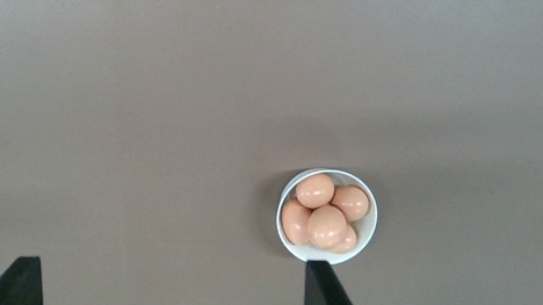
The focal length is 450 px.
Looking at this photo, what's the depth of the bowl at [364, 226] (inches)? 20.6 inches
What direction, left or right, puts the gripper in line with the bowl at [364, 226]? right
